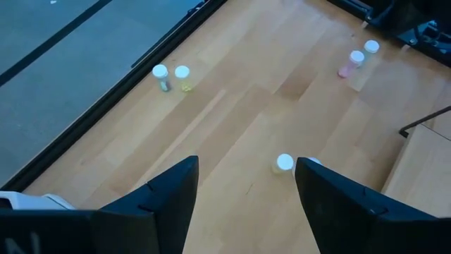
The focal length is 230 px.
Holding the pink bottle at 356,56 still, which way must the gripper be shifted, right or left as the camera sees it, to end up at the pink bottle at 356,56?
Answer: Right.
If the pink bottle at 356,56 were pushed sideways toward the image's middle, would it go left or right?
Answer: Left.
